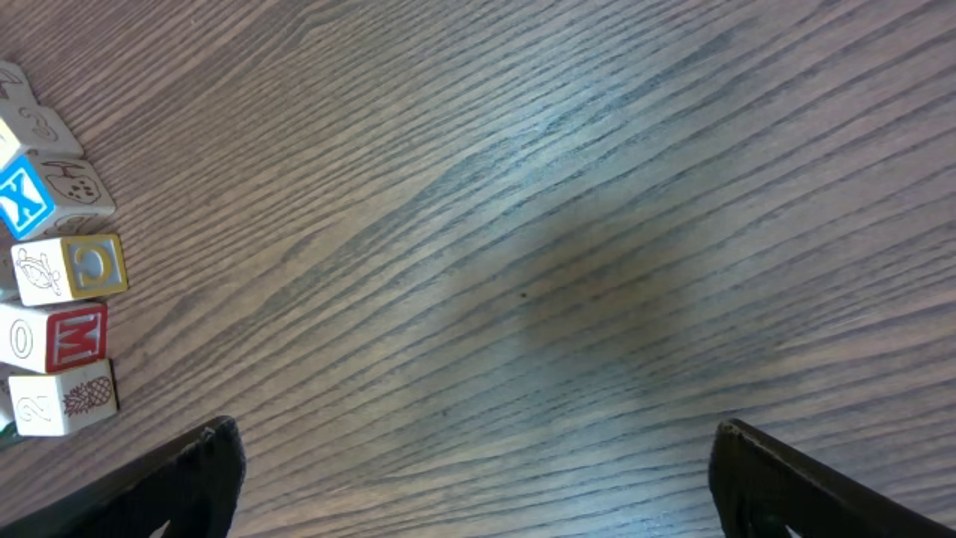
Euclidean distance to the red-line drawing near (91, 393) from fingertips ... 9.9 in
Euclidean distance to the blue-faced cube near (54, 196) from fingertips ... 9.4 in
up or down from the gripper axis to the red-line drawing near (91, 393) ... down
